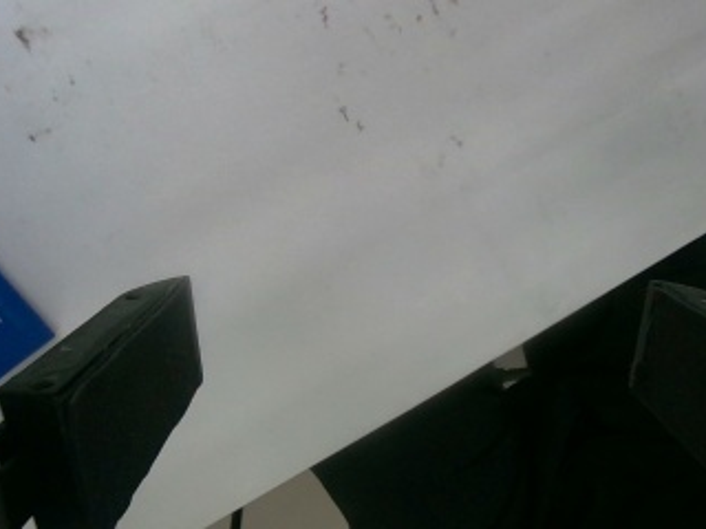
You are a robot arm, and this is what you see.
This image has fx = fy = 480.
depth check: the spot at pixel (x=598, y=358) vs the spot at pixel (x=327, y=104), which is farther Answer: the spot at pixel (x=598, y=358)
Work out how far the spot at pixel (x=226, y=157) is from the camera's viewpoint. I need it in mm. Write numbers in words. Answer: two hundred thirty-six millimetres
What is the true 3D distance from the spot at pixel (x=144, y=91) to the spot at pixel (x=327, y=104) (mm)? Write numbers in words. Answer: eighty-five millimetres
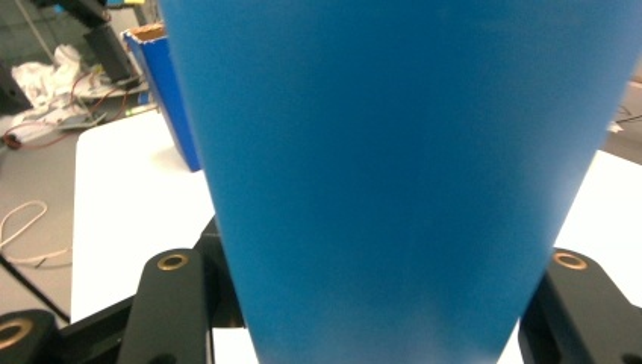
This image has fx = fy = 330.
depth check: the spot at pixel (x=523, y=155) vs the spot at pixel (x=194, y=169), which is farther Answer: the spot at pixel (x=194, y=169)
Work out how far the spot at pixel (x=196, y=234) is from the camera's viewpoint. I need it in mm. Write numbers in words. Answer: three hundred forty-two millimetres
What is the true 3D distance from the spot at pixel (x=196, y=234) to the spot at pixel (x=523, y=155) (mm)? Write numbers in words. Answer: three hundred forty-three millimetres
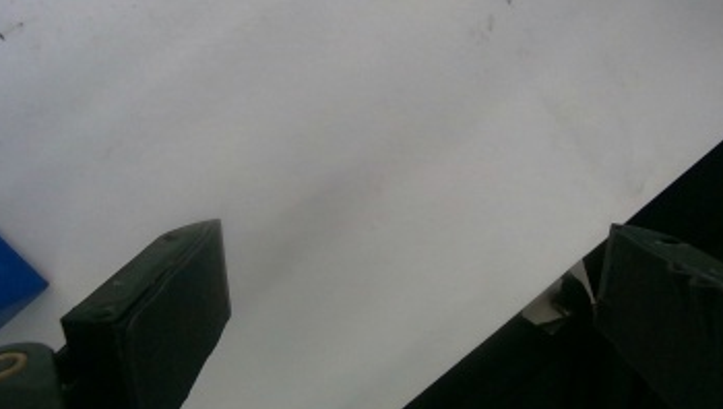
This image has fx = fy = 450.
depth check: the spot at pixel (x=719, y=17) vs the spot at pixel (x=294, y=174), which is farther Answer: the spot at pixel (x=719, y=17)
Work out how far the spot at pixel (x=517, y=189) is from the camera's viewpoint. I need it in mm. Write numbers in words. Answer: two hundred ten millimetres
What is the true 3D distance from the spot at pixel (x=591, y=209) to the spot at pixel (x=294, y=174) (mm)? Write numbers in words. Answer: one hundred forty-five millimetres
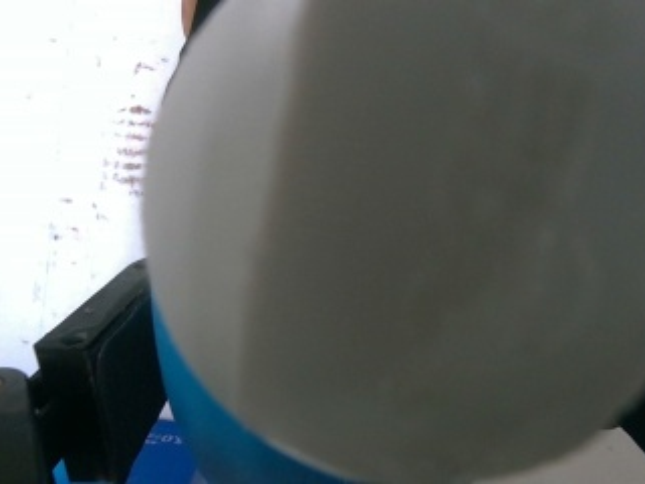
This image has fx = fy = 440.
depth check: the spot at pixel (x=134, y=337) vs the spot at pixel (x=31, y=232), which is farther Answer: the spot at pixel (x=31, y=232)
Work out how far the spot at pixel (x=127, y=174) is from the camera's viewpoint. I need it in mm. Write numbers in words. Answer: three hundred fifty-seven millimetres
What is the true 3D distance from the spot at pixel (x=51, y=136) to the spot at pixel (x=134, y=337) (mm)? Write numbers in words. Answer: three hundred fifty-two millimetres
